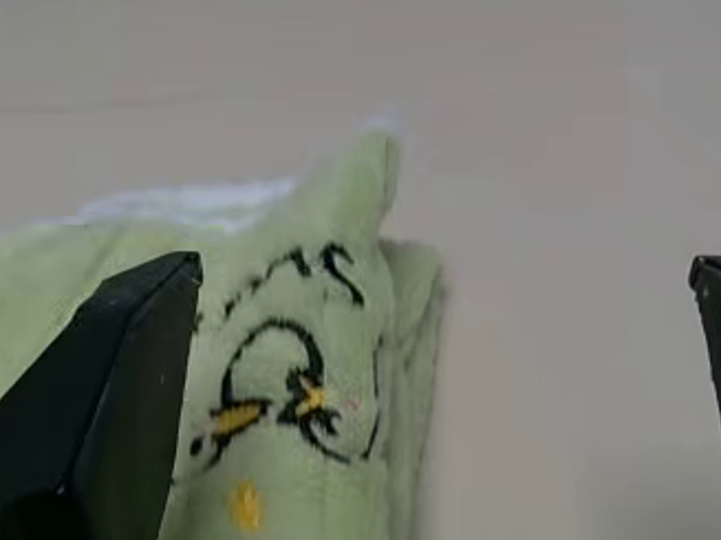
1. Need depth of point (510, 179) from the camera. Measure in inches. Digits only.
13.0
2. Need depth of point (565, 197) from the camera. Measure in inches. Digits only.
12.4
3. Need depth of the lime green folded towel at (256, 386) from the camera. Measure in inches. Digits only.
6.9
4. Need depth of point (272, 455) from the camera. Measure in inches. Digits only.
6.4
